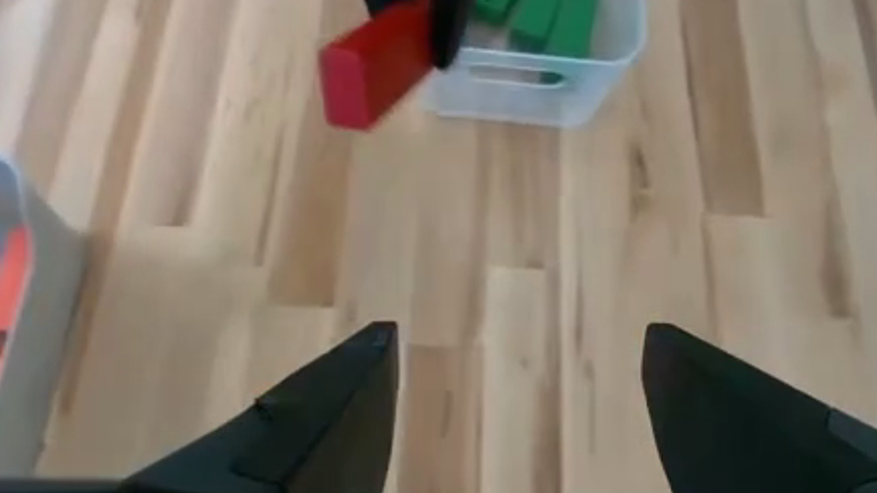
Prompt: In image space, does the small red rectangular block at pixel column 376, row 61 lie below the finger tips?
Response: No.

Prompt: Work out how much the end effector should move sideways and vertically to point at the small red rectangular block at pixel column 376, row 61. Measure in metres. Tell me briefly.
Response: I'd say 0.037 m to the left and 0.040 m up.

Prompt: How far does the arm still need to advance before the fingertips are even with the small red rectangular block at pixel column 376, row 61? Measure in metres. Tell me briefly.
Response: Approx. 0.092 m.

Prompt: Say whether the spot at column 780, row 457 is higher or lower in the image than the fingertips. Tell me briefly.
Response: The spot at column 780, row 457 is lower in the image.

